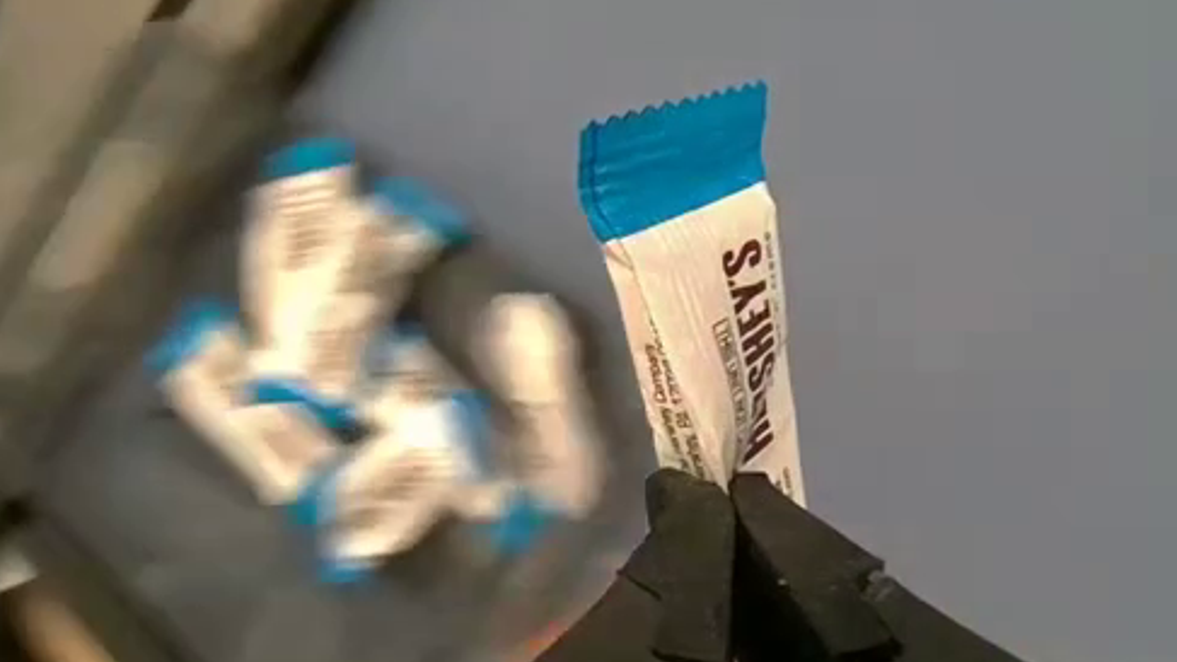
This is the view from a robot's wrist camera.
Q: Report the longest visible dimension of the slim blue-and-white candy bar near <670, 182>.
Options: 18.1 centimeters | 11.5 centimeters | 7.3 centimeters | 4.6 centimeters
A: 4.6 centimeters
